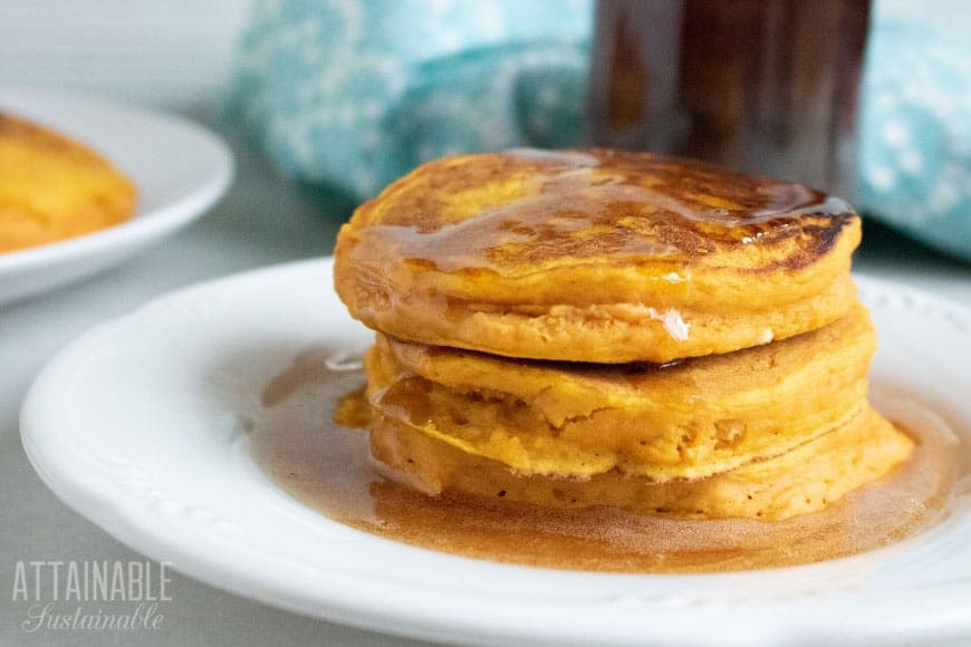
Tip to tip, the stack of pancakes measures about 0.11 m.
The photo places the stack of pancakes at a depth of 0.33 m.
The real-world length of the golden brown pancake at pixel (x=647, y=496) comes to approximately 0.10 m.
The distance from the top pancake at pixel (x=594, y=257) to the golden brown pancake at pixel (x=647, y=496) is 0.05 m.
